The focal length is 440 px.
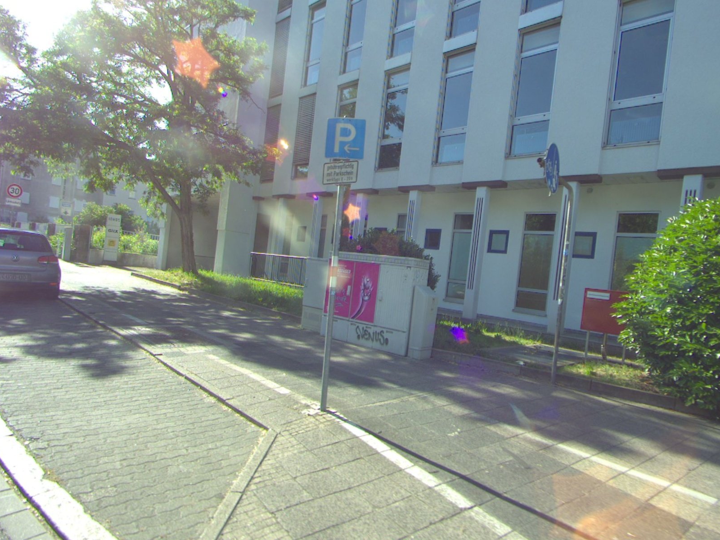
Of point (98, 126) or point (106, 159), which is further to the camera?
point (106, 159)

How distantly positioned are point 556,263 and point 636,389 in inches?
181

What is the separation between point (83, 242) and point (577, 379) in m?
25.3

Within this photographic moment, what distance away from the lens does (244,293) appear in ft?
43.3

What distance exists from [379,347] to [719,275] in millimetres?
4979

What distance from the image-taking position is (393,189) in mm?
14389

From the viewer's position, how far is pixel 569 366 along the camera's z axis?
6.87 metres

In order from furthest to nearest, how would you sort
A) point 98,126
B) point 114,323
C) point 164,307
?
point 98,126, point 164,307, point 114,323

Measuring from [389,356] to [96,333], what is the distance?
15.6 feet

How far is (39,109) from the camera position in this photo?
1338 centimetres

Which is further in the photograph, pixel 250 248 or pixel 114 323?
pixel 250 248

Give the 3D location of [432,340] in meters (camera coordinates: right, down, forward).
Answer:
(1.25, 1.15, 7.48)

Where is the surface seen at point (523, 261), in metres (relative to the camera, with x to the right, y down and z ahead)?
(4.60, -0.22, 12.21)

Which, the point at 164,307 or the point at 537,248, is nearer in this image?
the point at 164,307

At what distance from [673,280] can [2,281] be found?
471 inches

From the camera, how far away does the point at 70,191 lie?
77985 mm

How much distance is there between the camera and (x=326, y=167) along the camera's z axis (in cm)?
462

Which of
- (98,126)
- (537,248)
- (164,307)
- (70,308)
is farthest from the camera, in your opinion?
(98,126)

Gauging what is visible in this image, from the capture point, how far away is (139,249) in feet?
92.0

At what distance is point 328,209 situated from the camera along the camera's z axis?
60.7ft

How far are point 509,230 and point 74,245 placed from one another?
23.1 metres

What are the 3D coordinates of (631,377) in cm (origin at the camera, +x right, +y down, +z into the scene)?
(419, 160, 656)

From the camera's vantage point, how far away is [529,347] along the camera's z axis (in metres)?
8.75
